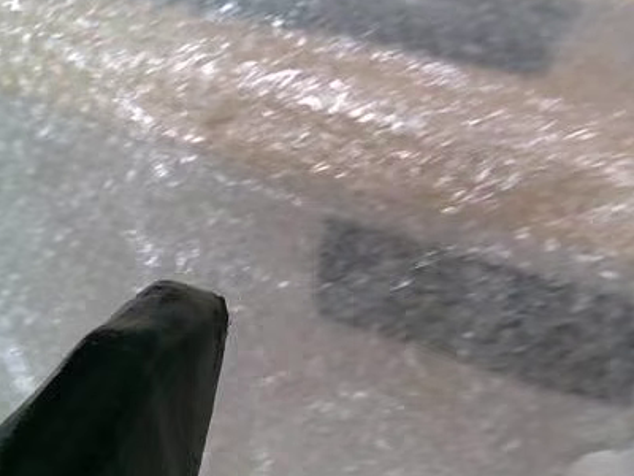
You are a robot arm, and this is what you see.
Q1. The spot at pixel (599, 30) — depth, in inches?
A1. Depth: 9.3 in.

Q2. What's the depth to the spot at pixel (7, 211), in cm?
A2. Its depth is about 33.6 cm.

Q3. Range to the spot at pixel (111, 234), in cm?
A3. The depth is 30.5 cm.

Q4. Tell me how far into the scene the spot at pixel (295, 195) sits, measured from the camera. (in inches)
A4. It's 10.2 in away.

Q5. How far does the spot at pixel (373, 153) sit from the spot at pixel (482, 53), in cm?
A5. The distance is about 5.6 cm.

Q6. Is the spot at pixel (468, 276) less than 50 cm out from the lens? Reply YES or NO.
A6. YES

